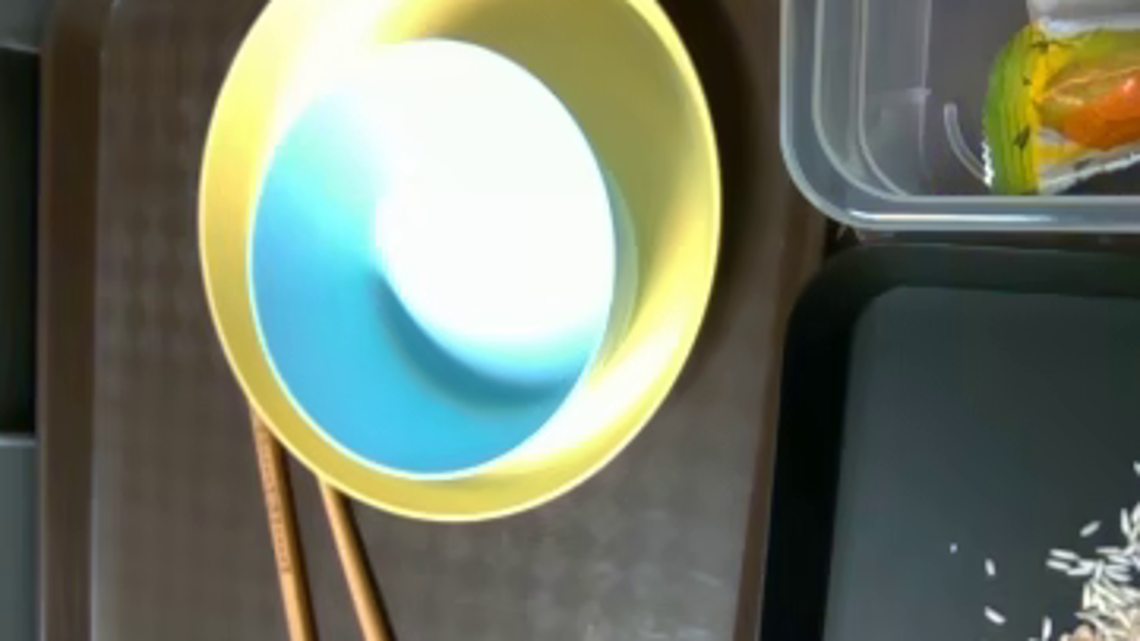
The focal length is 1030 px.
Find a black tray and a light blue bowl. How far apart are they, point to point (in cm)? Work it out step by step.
Black tray: pixel (1002, 371), depth ~ 27.3 cm
Light blue bowl: pixel (434, 260), depth ~ 33.6 cm
Offset in the image plane ~ 16.8 cm
Depth offset = 33.6 - 27.3 = 6.3 cm
Total distance = sqrt(offset in the image plane**2 + depth offset**2) = sqrt(16.8**2 + 6.3**2) = 17.9 cm
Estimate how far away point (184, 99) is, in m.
0.370
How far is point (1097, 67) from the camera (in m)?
0.236
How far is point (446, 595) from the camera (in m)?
0.350
